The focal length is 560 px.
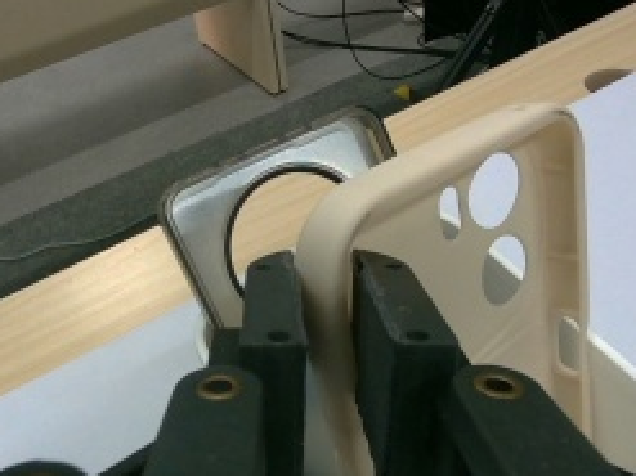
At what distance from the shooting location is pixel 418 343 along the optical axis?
7.3cm

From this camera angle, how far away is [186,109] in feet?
5.927

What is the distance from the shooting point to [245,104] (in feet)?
5.856

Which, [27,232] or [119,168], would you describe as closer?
[27,232]

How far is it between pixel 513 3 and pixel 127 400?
1.461 metres

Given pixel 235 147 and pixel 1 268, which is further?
pixel 235 147

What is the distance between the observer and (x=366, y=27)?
2.092 m

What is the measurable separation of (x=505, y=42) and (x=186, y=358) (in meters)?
1.461

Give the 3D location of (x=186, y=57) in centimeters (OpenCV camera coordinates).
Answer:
(-49.3, -67.3, 207.4)

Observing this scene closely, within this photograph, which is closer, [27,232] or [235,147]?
[27,232]

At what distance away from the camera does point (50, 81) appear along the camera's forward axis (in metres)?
2.075

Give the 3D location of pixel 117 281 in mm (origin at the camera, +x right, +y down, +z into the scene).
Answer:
(-130, 28, 351)

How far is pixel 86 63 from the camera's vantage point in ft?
7.048

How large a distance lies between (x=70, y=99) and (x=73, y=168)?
455 mm

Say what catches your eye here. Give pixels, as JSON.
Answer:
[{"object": "beige phone case", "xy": [451, 232]}, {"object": "black ring", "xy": [274, 204]}]

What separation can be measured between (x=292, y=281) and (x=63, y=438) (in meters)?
0.213

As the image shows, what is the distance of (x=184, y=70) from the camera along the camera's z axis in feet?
6.595

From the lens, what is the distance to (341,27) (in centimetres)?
211.8
